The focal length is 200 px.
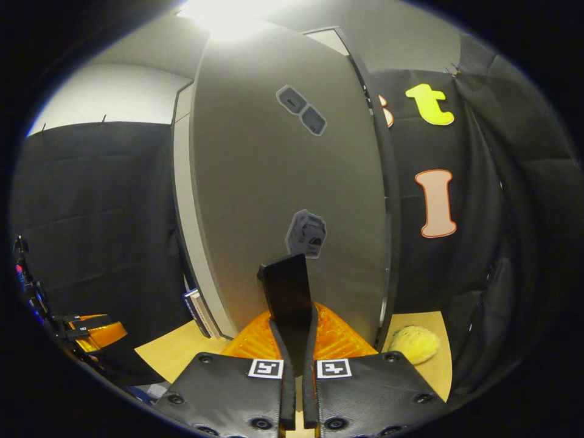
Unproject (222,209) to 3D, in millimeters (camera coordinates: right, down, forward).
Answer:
(-42, -7, 113)

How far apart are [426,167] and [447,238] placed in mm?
334

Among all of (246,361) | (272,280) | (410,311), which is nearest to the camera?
(246,361)

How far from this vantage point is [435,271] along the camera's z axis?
0.644 m

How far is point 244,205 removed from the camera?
0.403 ft

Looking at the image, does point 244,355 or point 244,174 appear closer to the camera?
point 244,355

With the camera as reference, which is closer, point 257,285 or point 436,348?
point 257,285

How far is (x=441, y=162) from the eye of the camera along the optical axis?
1.888 ft

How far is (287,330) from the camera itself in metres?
0.114

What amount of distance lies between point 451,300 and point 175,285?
4.926 feet

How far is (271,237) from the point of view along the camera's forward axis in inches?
5.32

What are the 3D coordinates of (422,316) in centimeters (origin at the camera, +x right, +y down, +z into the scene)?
(56.4, 47.8, 60.8)

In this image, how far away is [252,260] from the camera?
0.409 feet

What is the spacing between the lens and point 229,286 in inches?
4.43

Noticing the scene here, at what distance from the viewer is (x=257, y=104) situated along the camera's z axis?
124mm

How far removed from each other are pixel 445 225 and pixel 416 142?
15.55 inches

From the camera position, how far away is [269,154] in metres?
0.134

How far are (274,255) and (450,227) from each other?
0.794 metres

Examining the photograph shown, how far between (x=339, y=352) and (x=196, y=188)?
0.417 ft

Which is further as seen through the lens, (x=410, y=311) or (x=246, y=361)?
(x=410, y=311)

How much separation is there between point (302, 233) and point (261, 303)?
0.221ft

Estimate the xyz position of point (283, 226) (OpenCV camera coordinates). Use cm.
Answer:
(-0.6, 0.6, 14.2)

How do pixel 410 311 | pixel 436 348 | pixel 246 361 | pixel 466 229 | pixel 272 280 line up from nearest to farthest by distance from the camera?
1. pixel 246 361
2. pixel 272 280
3. pixel 436 348
4. pixel 466 229
5. pixel 410 311
